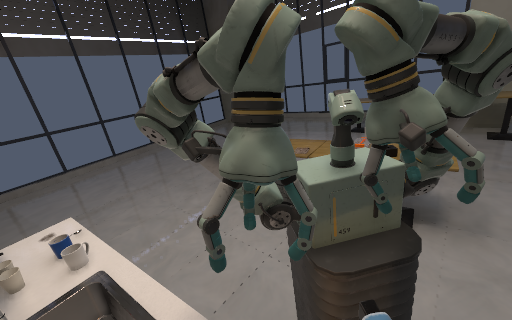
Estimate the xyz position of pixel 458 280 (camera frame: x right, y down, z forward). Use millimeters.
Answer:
(1499, 892, 1645)

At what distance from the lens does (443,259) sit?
5.995 ft

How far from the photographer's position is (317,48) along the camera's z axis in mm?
7177

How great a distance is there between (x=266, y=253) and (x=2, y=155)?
596.7cm

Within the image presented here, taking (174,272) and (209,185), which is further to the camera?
(209,185)

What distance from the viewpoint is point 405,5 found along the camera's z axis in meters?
0.234

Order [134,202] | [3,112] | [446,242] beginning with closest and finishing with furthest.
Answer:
[446,242]
[134,202]
[3,112]

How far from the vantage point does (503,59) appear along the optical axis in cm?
34.3

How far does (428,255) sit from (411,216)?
0.521m

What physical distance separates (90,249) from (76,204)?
11.952 feet

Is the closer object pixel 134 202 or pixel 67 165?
pixel 134 202

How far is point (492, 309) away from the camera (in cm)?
143.5

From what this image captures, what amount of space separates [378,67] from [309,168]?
15.82 inches

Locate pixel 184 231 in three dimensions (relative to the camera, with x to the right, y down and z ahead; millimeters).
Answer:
(-874, 874, 2717)

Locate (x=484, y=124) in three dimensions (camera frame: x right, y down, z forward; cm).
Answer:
(460.2, -71.5, 447.6)

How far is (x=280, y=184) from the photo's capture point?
3.500m

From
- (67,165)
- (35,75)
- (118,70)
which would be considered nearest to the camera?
(35,75)

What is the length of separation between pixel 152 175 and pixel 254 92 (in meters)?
5.077

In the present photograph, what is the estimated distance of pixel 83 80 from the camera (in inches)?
219.91

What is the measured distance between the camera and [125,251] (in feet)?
8.293

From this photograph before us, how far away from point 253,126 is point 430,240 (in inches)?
99.49

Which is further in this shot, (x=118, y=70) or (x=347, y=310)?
(x=118, y=70)

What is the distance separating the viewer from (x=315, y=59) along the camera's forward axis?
289.08 inches
